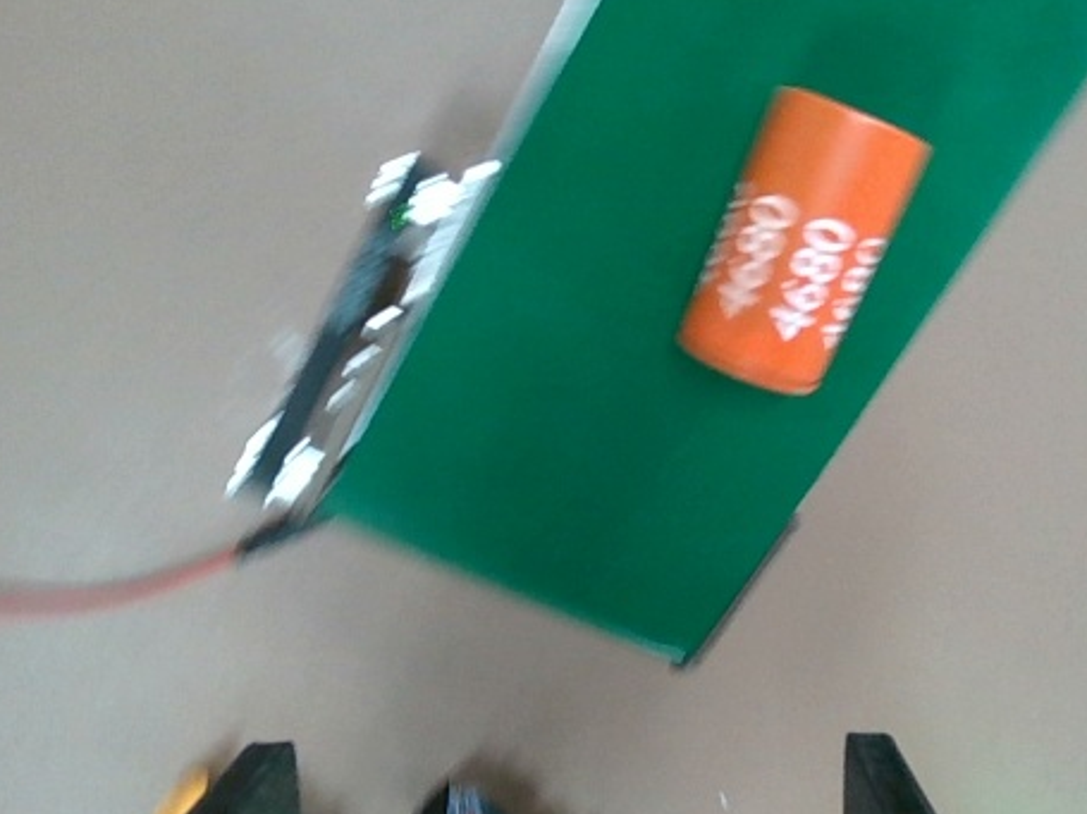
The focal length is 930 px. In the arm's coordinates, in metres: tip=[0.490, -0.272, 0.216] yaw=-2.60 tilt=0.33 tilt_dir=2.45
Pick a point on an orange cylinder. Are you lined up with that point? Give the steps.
Orange cylinder: pixel (832, 173)
Spot straight below the gripper: (549, 414)
Error right in the picture ~ 0.084 m
Error up in the picture ~ 0.080 m
Picture right, in the arm's axes = (cos(yaw), sin(yaw)) = (cos(-2.60), sin(-2.60)) = (-0.857, -0.516)
Picture up, in the arm's axes = (-sin(yaw), cos(yaw)) = (0.516, -0.857)
Move = error right * picture right + error up * picture up = 0.084 * (-0.857, -0.516) + 0.080 * (0.516, -0.857) = (-0.031, -0.112) m
Target = tip + move = (0.490, -0.272) + (-0.031, -0.112) = (0.459, -0.384) m
Distance to move = sqrt((-0.031)**2 + (-0.112)**2) = 0.116 m
Lined up (within 0.02 m)? 0.116 >= 0.02, so no
